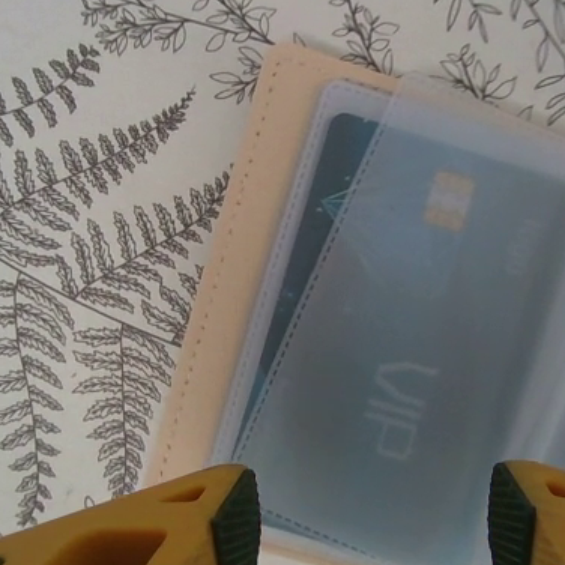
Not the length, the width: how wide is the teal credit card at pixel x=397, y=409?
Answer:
5.5 cm
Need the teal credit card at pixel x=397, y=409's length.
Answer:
8.9 cm
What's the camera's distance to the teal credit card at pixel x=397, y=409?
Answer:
12.5 cm
